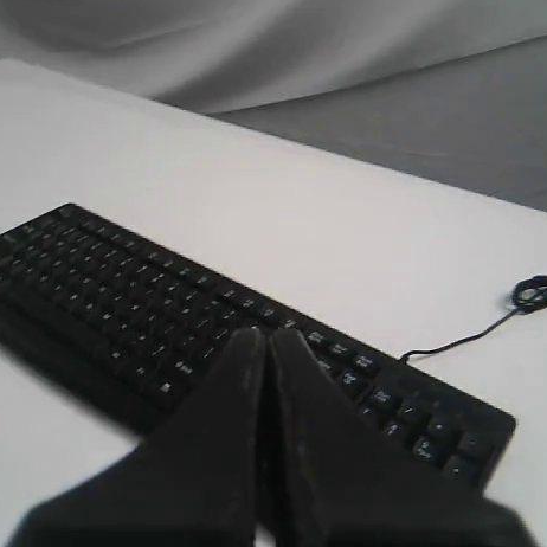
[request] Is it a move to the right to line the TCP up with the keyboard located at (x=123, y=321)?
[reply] no
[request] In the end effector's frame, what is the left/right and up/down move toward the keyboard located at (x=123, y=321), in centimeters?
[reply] Go 9.7 cm left and 13.2 cm down.
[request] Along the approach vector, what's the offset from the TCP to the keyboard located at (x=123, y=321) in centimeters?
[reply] About 28.0 cm along the axis.
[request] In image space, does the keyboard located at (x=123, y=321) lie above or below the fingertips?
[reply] In the shot, the keyboard located at (x=123, y=321) is above the fingertips.
